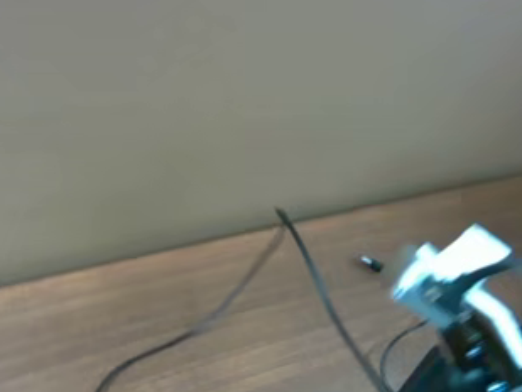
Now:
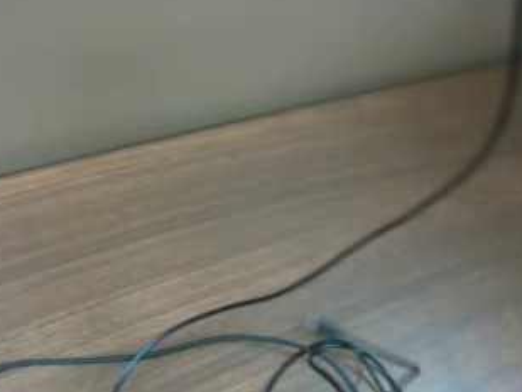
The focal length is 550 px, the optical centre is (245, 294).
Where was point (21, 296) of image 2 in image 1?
[139, 355]
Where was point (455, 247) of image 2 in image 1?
hidden
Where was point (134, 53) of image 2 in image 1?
[239, 165]
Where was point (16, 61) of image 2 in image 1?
[152, 172]
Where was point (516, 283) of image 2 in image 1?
out of view
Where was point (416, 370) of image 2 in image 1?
out of view
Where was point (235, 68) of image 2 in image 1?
[318, 175]
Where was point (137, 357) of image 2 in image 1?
out of view
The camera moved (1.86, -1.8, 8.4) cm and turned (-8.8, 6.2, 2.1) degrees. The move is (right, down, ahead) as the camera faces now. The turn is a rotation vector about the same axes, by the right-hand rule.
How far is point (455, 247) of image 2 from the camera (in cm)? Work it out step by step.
Match in image 1: hidden, so can't triangulate
Depth by eye ≈ 55.8 cm
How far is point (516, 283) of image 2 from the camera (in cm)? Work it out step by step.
Match in image 1: out of view, so can't triangulate
Depth by eye ≈ 55.8 cm
